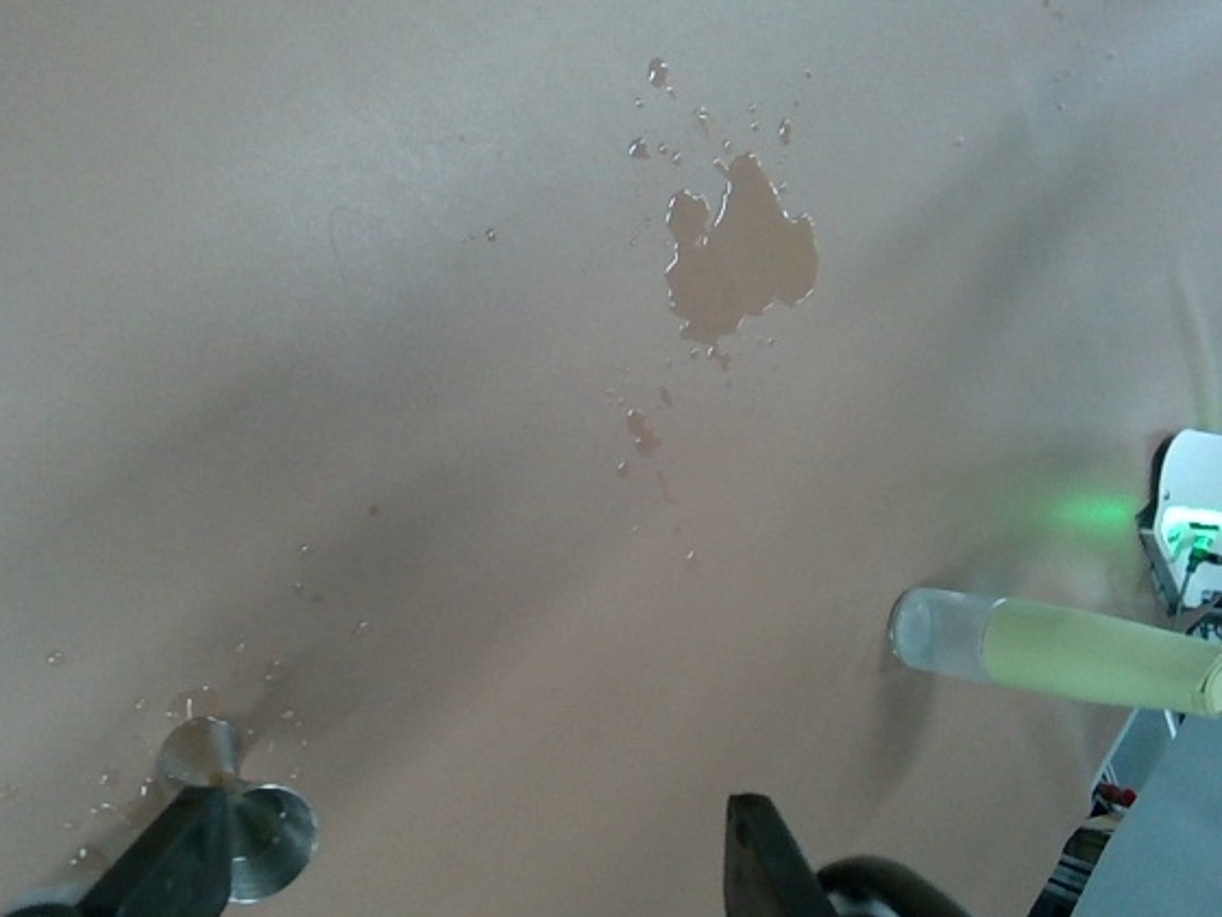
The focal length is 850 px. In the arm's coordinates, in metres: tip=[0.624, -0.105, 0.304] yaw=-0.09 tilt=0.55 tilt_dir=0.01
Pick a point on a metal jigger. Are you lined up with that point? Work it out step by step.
Metal jigger: at (203, 752)
Going straight down, the gripper lands at: (194, 626)
Offset right in the picture ≈ 0.002 m
Offset up in the picture ≈ -0.065 m
Picture right, in the arm's axes = (cos(yaw), sin(yaw)) = (cos(-0.09), sin(-0.09)) = (0.996, -0.090)
Picture up, in the arm's axes = (-sin(yaw), cos(yaw)) = (0.090, 0.996)
Move = offset right * picture right + offset up * picture up = 0.002 * (0.996, -0.090) + (-0.065) * (0.090, 0.996) = (-0.004, -0.065) m
Goal = tip + move = (0.624, -0.105) + (-0.004, -0.065) = (0.620, -0.170) m
Length of the move = sqrt((-0.004)^2 + (-0.065)^2) = 0.065 m
Lined up (within 0.02 m)? 0.065 >= 0.02, so no
